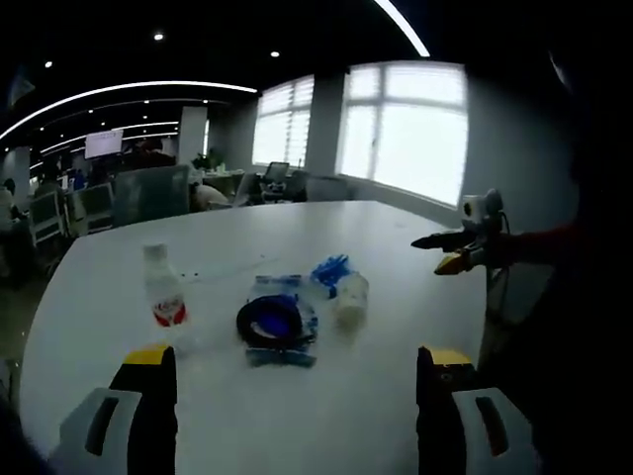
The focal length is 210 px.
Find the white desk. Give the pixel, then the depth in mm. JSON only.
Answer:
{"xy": [376, 386], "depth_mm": 252}

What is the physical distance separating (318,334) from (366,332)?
0.293 feet

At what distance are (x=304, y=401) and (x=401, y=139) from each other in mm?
2729

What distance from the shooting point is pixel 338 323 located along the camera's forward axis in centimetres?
37.5

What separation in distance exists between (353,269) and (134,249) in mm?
730

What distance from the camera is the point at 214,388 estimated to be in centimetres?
22.6

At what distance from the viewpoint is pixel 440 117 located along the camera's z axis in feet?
5.546

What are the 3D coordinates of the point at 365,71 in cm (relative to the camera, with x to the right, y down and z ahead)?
(81.6, -257.5, 216.9)

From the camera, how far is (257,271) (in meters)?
0.508

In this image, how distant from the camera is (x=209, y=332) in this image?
0.319 metres

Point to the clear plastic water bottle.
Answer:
[163,297]

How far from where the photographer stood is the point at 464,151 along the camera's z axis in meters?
1.617

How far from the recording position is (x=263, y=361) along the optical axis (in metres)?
0.285

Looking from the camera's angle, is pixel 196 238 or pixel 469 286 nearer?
pixel 469 286

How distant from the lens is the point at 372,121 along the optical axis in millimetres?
2378

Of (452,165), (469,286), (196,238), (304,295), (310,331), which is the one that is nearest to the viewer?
(310,331)

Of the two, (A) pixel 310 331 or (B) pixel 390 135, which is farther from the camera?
(B) pixel 390 135

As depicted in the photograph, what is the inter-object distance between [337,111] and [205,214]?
2753mm

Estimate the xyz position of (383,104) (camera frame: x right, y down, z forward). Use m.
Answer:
(0.980, -1.907, 2.181)
